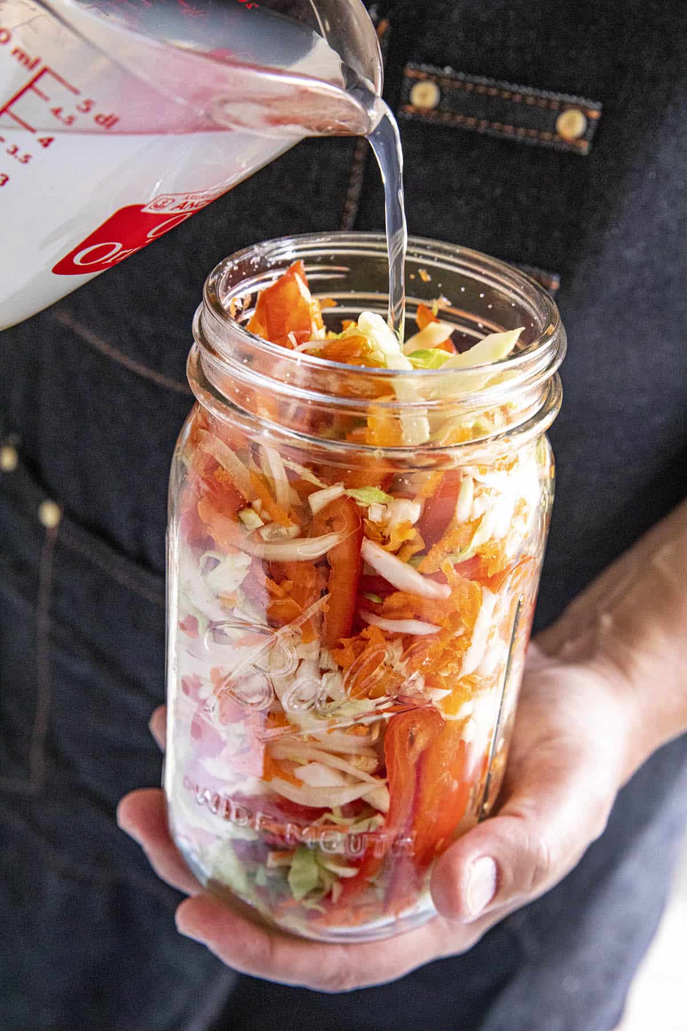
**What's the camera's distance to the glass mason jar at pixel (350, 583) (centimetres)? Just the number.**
33.8

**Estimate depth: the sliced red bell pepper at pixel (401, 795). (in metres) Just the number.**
0.364

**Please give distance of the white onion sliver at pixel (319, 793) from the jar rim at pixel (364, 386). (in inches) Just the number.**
4.0

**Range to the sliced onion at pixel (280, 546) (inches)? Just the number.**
13.4

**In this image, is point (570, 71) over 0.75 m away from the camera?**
no

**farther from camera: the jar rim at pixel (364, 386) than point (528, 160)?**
no

